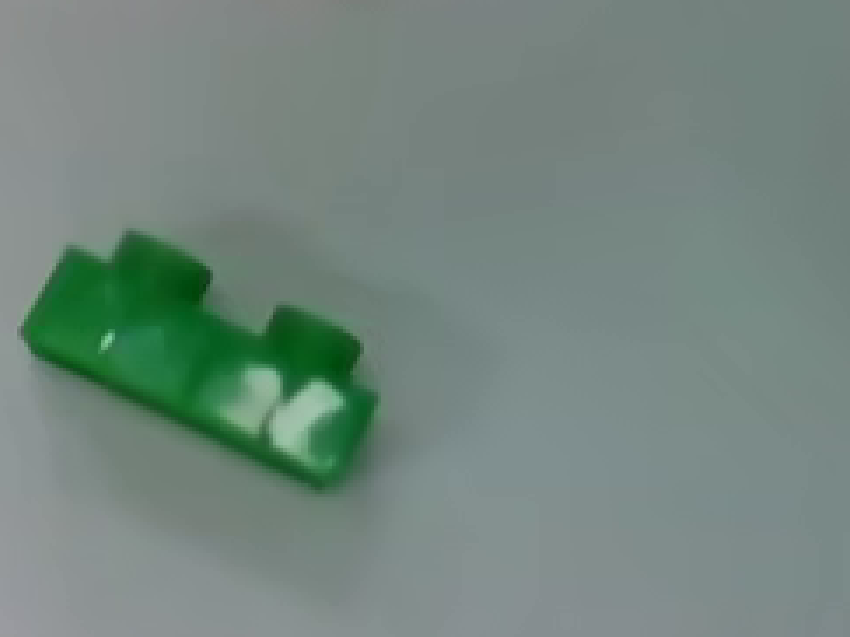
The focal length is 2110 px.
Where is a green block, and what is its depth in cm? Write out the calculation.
Position in the image: (204, 362)
Opposite edges: (49, 275), (368, 426)
Size in the image = √((368 - 49)² + (426 - 275)²) = 353 px
Physical size ≈ 3.2 cm
Distance from the camera = focal length × physical size / size in the image = 2110 × 3.2 / 353 = 19.1 cm
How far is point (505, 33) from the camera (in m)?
0.218
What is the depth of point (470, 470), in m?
0.209
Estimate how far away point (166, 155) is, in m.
0.208
